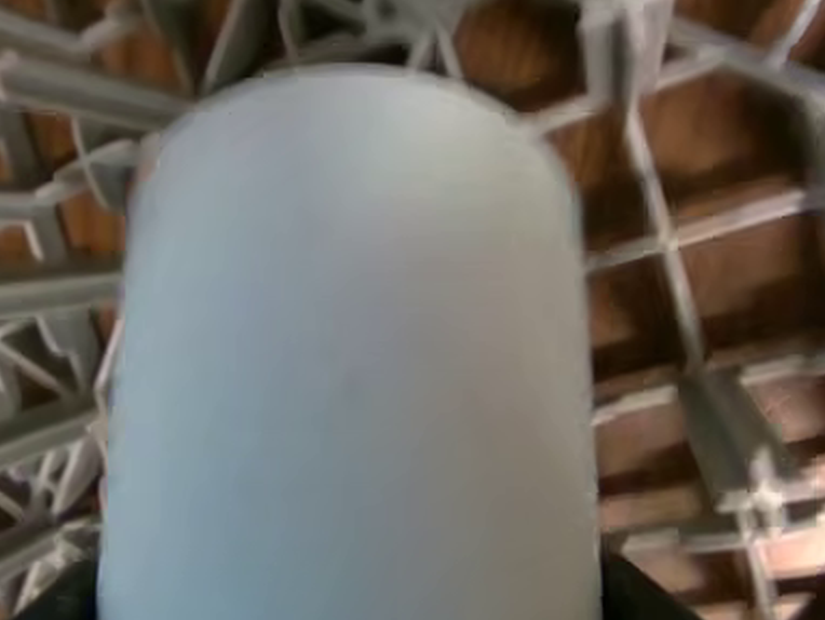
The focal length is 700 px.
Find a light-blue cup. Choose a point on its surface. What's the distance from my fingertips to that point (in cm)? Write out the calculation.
Where the fingertips would meet: pixel (359, 617), depth ≈ 9.5 cm
Light-blue cup: pixel (348, 385), depth ≈ 7.7 cm
Forward = object depth - fingertip depth = 7.7 - 9.5 = -1.8 cm
Right of the fingertips ≈ -0.1 cm
Down from the fingertips ≈ -3.2 cm
Straight-line distance = sqrt(forward^2 + right^2 + down^2) = sqrt((-1.8)^2 + (-0.1)^2 + (-3.2)^2) = 3.7 cm
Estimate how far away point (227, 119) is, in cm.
9.5
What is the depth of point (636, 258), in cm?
17.7
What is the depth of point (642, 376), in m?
0.188
